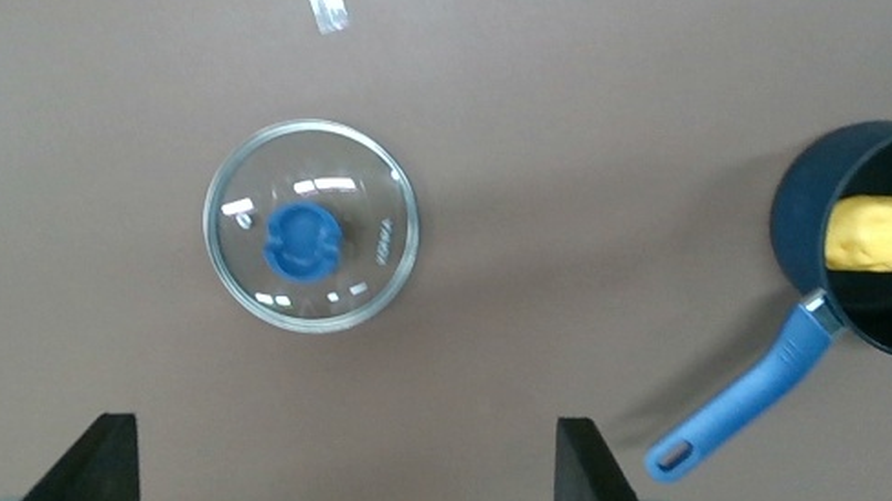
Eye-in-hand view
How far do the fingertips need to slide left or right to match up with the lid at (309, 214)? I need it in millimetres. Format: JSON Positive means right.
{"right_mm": -53}
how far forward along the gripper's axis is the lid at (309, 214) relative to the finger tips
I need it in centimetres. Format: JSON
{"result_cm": 35.8}
